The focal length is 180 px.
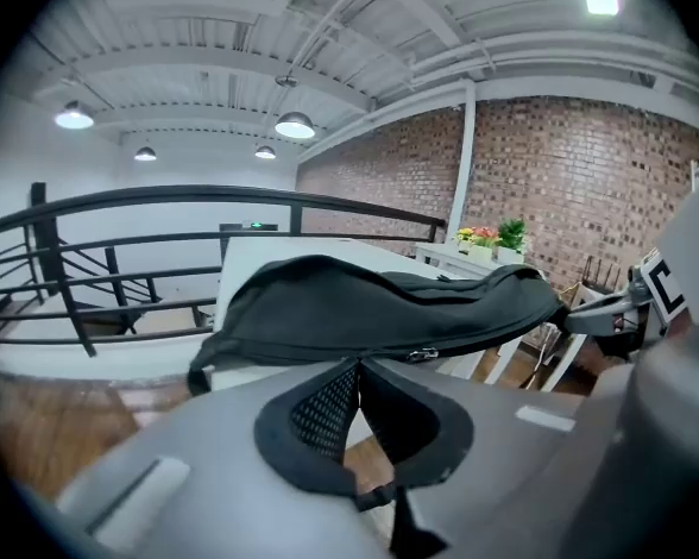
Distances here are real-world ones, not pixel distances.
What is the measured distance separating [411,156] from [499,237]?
1820mm

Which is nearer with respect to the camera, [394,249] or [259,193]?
[259,193]

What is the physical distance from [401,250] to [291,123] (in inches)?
84.35

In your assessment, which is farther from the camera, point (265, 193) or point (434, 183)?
point (434, 183)

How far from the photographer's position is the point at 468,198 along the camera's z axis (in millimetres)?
1519

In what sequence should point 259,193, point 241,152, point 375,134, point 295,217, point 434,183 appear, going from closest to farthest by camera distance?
1. point 259,193
2. point 295,217
3. point 434,183
4. point 375,134
5. point 241,152

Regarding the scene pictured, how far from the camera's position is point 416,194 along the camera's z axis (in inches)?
80.70

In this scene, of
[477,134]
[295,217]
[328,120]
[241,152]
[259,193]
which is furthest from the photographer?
[241,152]

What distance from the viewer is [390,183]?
7.814 ft

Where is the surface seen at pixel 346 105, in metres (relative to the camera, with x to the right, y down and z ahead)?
(-0.081, -2.811, 2.194)

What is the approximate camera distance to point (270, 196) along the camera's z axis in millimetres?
829

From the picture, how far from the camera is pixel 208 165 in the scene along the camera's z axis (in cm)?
381.1

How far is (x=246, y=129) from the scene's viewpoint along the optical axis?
3.639 meters

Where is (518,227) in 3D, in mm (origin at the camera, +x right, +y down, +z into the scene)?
(928, -278, 734)

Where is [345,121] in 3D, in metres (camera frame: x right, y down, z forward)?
(-0.131, -3.562, 3.258)

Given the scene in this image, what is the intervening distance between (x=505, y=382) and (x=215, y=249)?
6640mm

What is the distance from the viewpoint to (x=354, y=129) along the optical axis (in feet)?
9.157

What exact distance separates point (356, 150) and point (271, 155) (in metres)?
2.400

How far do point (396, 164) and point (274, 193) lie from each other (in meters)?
2.122

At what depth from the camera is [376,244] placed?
109.77 inches

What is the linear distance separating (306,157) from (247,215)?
2.635m

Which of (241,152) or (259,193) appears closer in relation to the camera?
(259,193)

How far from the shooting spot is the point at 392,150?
2.240 metres
